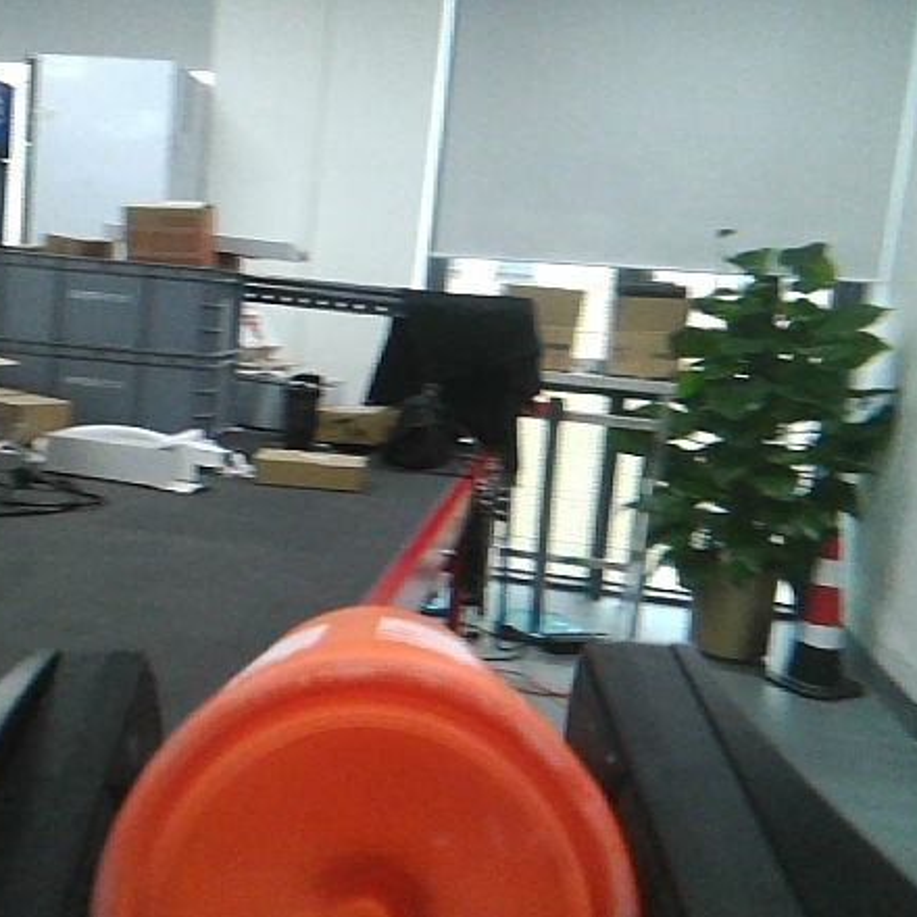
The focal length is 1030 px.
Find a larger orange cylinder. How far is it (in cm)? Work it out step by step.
Location: (372, 843)
Edges: (138, 782), (595, 782)
Apparent size = 595 - 138 = 457 px
True size ≈ 3.9 cm
Depth = focal length * true size / apparent size = 1030 * 3.9 / 457 = 8.8 cm
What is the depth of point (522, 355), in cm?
262.4
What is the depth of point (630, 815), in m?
0.090
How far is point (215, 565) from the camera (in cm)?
144.4
